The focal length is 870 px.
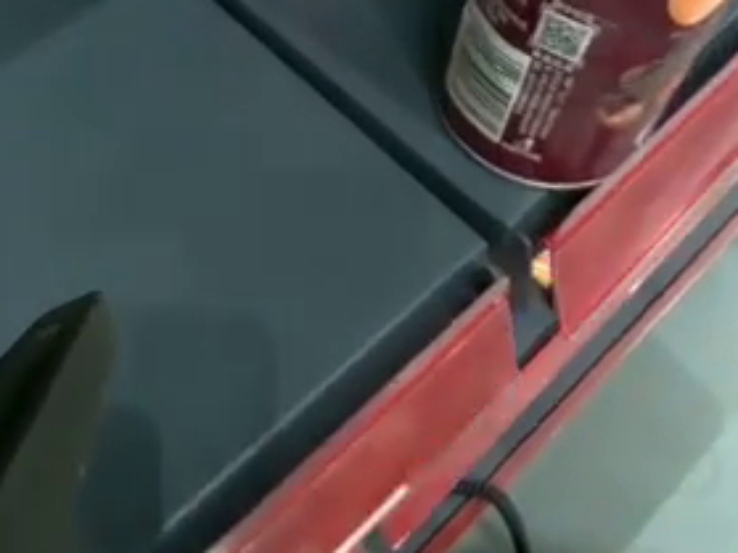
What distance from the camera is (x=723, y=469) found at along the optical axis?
3.960ft

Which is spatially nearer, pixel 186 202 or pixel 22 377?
pixel 22 377

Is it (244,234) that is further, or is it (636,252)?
(636,252)

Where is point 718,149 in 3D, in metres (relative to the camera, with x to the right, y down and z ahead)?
(0.118, -0.042, 0.298)

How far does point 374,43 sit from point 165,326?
110mm

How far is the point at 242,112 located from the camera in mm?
254

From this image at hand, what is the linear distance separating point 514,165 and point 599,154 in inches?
0.90

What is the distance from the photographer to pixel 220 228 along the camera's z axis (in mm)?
236

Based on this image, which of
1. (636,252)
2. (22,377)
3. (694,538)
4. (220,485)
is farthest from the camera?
(694,538)

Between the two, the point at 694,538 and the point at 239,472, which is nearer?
the point at 239,472

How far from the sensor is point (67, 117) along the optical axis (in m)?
0.248

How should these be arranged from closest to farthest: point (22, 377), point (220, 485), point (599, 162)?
point (22, 377), point (220, 485), point (599, 162)

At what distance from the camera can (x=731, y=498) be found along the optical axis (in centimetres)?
119.0

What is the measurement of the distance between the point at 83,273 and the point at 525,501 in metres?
1.005

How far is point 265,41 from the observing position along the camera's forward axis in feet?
0.890

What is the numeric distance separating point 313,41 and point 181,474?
0.137 m

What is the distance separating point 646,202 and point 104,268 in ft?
0.541

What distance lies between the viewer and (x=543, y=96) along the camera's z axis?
0.222m

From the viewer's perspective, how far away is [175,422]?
0.686 feet

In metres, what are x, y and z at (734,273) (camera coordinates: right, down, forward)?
(0.561, -0.002, 1.334)

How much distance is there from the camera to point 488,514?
1119 millimetres

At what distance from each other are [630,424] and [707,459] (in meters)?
0.121

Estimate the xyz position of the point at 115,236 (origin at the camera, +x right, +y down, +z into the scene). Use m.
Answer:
(-0.067, -0.010, 0.232)
